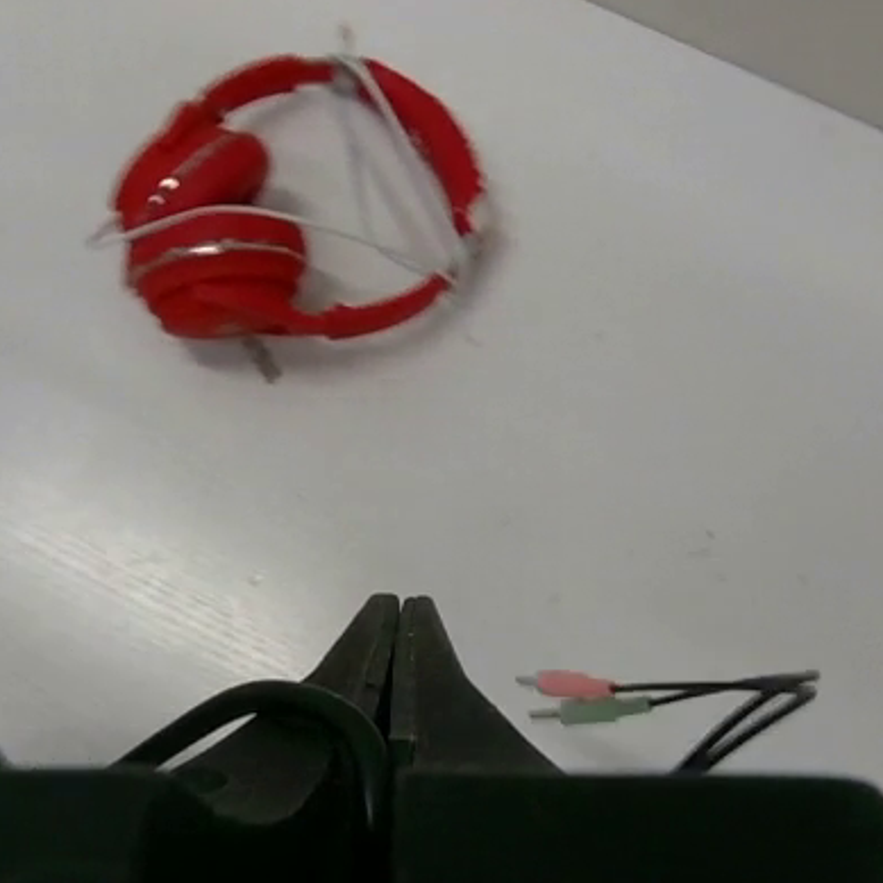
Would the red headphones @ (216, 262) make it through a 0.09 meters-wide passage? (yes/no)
no
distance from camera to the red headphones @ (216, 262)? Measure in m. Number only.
0.427
